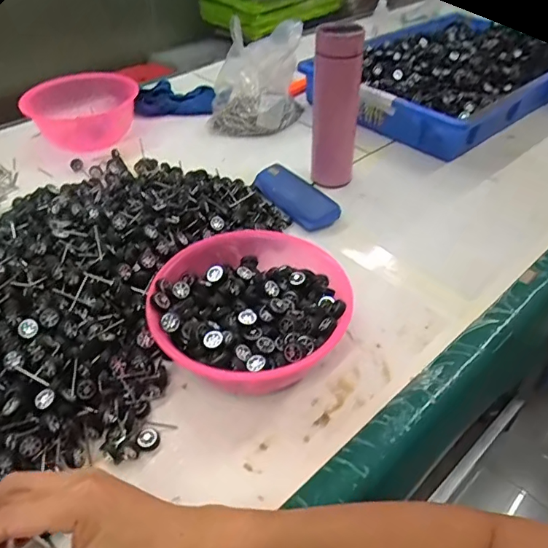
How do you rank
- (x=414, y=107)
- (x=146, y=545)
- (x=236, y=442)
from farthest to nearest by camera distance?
(x=414, y=107)
(x=236, y=442)
(x=146, y=545)

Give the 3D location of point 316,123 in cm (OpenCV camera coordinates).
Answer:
(6.1, -21.6, 69.8)

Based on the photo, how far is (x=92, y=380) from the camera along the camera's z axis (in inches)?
17.71

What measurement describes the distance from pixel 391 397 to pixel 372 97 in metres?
0.59

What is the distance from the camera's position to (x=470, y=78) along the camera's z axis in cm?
110.0

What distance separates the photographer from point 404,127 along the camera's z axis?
86.7cm

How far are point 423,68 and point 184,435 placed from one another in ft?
3.20

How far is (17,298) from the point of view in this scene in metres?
0.47

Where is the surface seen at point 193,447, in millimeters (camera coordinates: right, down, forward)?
(-73, 156, 438)

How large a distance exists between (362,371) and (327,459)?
10.4 centimetres

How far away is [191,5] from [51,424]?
258.1cm

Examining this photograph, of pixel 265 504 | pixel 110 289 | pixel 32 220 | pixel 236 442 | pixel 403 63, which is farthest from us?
pixel 403 63

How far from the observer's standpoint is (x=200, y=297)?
1.594 ft

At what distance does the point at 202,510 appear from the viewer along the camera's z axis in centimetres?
33.3

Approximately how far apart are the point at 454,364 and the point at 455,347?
0.89 inches

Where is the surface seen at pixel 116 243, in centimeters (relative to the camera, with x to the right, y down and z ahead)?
(-17.7, -3.5, 54.7)

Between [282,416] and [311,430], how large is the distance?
0.03 m

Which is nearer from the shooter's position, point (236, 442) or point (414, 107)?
point (236, 442)

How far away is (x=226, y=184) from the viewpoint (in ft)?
2.40

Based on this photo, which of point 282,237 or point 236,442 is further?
point 282,237

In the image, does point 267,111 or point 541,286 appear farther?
point 267,111

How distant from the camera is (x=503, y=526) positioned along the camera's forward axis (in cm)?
34.0

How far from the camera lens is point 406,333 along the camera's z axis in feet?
1.74
